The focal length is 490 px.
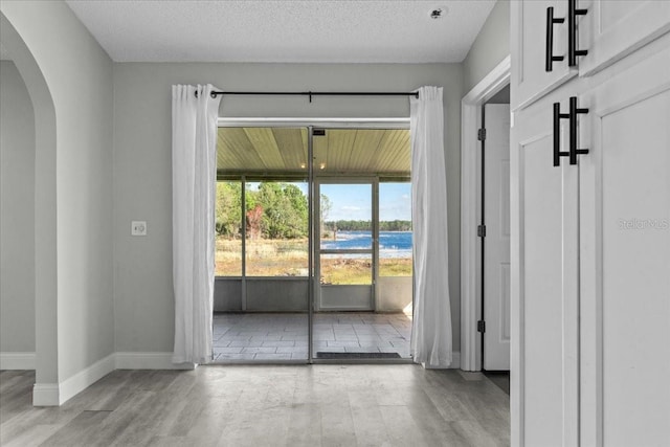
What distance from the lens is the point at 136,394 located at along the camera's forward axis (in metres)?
3.49

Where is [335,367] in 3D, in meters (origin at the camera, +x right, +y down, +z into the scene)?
(0.00, 1.22, 4.13)

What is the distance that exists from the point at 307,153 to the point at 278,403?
2.12 m

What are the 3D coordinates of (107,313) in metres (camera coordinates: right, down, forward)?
(-1.87, 0.74, 4.02)

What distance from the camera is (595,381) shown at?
3.20ft

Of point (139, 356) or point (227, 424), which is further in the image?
point (139, 356)

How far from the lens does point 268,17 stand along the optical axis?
3.49 m

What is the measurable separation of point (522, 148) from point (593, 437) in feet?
2.35

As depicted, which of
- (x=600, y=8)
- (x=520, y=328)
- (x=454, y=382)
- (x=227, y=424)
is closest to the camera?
(x=600, y=8)

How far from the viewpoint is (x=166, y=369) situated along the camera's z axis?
4.14 metres

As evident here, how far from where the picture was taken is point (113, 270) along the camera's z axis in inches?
164

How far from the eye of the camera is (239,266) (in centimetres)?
434

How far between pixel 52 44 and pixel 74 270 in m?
1.52

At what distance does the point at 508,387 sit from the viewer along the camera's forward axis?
363 centimetres

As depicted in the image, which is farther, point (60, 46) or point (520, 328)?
point (60, 46)

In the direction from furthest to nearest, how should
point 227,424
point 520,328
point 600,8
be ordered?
point 227,424 > point 520,328 > point 600,8

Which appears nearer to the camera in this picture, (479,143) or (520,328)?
(520,328)

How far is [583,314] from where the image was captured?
1018 mm

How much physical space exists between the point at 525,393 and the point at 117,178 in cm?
380

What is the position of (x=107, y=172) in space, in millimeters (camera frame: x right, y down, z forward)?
(-1876, -423, 4047)

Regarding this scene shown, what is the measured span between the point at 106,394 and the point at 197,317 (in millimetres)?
863

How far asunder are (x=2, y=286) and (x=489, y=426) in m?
3.97

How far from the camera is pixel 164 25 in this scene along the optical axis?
3.61 meters
